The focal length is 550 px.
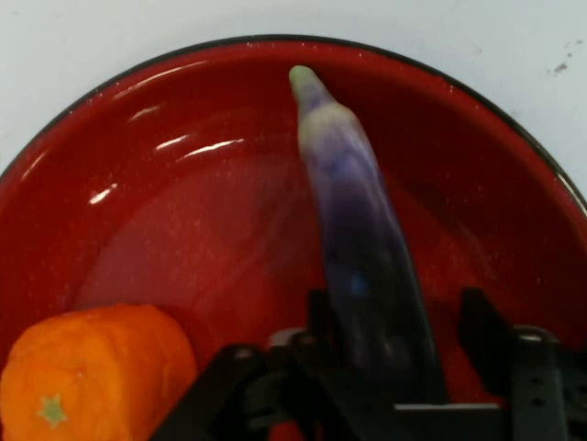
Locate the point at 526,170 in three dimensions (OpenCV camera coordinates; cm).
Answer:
(7.7, -1.6, 18.5)

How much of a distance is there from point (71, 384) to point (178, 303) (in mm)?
58

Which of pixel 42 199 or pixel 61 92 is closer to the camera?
pixel 42 199

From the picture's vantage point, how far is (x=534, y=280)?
201 mm

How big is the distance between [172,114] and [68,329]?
0.296 ft

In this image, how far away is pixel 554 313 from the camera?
0.645 feet

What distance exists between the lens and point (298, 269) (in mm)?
223

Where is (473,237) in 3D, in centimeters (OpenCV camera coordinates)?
(6.9, 0.7, 21.3)

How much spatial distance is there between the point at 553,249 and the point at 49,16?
0.235 m

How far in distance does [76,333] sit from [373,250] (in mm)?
100

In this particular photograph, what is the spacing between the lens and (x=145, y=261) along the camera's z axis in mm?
232

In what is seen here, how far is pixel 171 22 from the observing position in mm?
248

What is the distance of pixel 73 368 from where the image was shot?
0.583 ft

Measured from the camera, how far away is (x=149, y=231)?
23.3 cm

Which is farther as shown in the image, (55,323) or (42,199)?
(42,199)

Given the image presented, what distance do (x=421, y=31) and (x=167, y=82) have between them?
0.348ft

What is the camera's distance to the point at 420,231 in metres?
0.218

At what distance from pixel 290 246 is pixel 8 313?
0.114 meters

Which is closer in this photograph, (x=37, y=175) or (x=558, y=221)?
(x=558, y=221)

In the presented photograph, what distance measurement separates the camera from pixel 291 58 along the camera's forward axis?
0.661 ft

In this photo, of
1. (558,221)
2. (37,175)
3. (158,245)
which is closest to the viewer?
(558,221)

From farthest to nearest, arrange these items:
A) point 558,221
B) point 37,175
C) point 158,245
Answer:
1. point 158,245
2. point 37,175
3. point 558,221

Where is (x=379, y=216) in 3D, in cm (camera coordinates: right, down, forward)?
(2.8, -0.1, 18.3)
